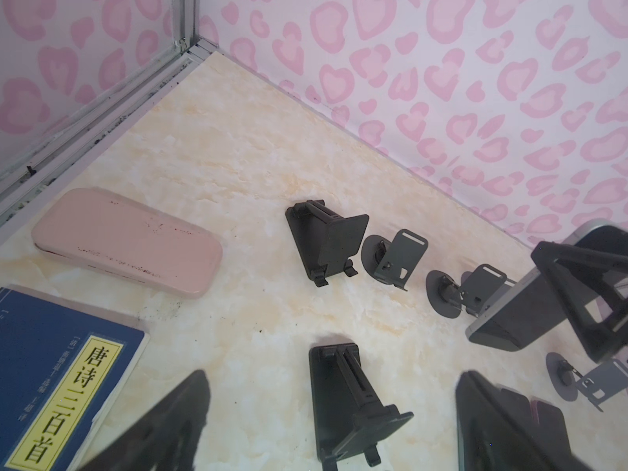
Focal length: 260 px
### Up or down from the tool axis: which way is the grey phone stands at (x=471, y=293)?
down

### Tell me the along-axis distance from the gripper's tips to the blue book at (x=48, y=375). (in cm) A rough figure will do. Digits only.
9

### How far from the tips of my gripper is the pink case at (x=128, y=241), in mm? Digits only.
286

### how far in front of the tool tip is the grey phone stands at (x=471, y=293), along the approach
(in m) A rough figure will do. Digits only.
0.28

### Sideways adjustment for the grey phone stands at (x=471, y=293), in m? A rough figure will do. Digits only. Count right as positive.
0.23

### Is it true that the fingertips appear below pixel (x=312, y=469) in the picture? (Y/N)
N

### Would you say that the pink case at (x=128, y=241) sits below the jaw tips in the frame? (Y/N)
N

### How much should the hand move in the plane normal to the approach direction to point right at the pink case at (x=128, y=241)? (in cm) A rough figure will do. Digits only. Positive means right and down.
(-21, 4)

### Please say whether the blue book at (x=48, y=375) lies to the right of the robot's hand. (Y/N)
N

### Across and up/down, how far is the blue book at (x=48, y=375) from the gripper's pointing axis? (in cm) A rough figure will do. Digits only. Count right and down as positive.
(-24, 11)

